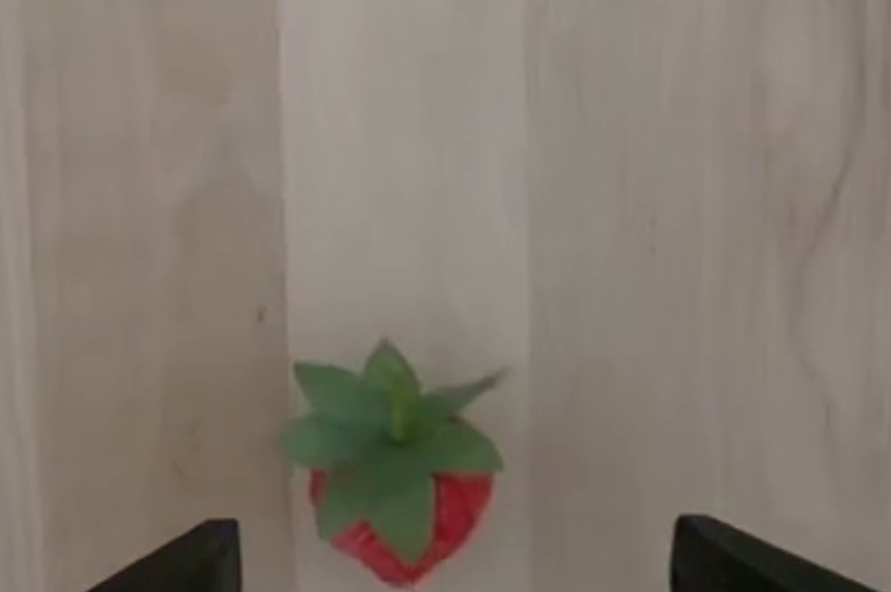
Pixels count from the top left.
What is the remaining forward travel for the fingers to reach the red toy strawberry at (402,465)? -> 32 millimetres.
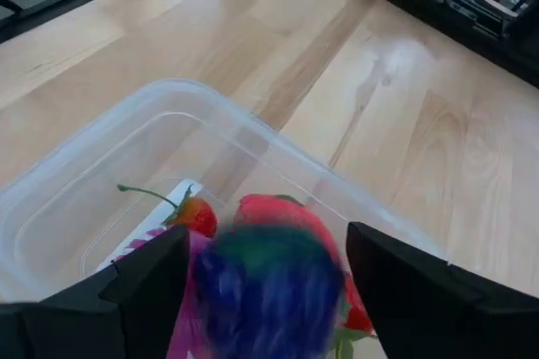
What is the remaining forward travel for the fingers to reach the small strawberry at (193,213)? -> 45 millimetres.
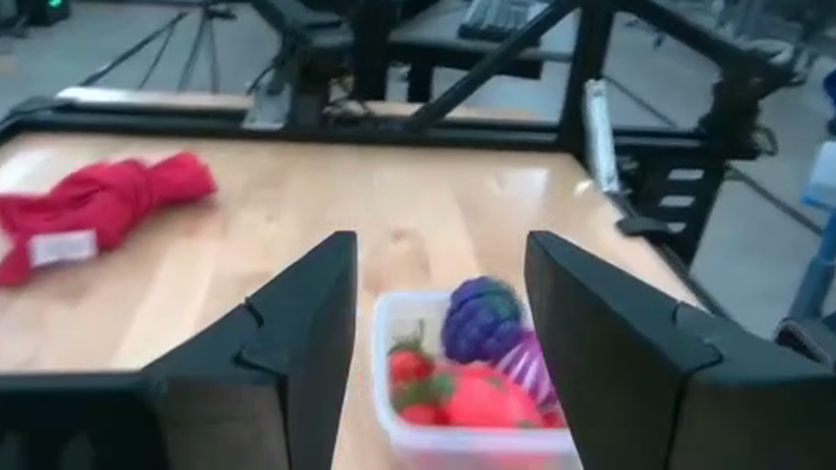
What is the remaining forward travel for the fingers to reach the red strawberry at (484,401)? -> 154 millimetres.
